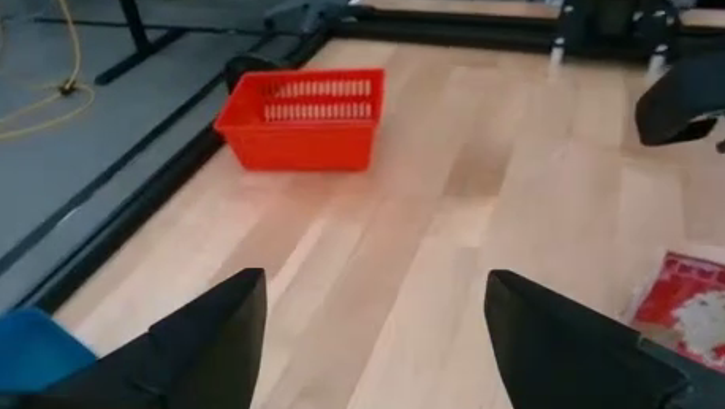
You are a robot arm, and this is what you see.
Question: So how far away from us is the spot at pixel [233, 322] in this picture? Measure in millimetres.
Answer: 80mm.

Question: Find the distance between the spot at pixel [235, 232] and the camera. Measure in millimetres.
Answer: Around 436mm.

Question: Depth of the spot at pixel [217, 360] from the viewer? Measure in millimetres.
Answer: The camera is 74mm from the spot at pixel [217, 360].

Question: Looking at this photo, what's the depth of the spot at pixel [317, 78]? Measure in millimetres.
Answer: Looks like 541mm.

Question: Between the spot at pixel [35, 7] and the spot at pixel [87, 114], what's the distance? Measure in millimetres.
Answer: Close to 2042mm.

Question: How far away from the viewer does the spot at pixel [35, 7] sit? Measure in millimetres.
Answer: That's 3727mm.

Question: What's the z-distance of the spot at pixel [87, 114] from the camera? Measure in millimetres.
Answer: Estimated at 2424mm.

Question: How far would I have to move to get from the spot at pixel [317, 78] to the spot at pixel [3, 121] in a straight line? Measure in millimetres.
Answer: It comes to 2613mm.

